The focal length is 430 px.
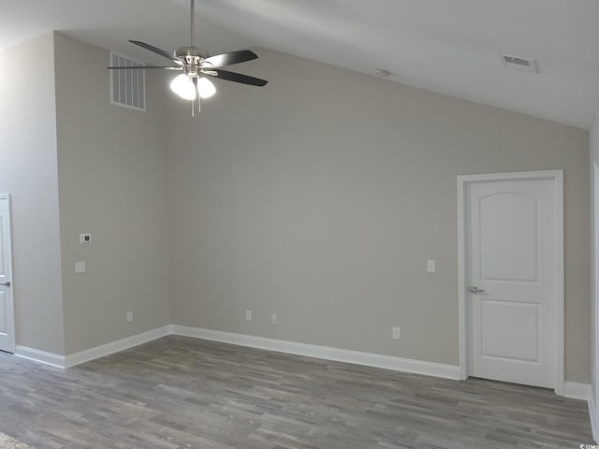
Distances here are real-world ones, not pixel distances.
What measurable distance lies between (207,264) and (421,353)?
2.93 m

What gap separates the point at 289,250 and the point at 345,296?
86cm

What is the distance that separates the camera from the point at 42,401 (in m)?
3.90

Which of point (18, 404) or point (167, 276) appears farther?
point (167, 276)

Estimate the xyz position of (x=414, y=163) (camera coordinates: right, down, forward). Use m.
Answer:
(1.18, -0.63, 4.41)

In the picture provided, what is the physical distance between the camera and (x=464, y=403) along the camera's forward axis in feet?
12.3

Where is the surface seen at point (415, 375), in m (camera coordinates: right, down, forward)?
(1.19, 1.55, 4.41)

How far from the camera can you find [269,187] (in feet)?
17.2

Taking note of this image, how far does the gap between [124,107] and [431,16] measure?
4419 mm

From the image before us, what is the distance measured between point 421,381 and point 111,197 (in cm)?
413

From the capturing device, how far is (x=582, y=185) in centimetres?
372

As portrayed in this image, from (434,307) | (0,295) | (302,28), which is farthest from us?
(0,295)

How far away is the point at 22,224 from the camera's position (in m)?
4.96

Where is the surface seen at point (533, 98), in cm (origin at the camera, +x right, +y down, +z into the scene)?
(172, -93, 315)

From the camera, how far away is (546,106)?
3.27 metres

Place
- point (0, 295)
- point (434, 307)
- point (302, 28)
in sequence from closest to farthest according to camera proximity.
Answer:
point (302, 28) < point (434, 307) < point (0, 295)

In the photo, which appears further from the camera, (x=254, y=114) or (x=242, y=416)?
(x=254, y=114)

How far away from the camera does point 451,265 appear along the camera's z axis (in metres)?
4.28

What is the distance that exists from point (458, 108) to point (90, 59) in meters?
4.14

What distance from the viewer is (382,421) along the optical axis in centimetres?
345

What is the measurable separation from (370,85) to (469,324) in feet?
8.76

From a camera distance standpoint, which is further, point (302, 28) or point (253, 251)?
point (253, 251)

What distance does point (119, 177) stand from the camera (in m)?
5.39
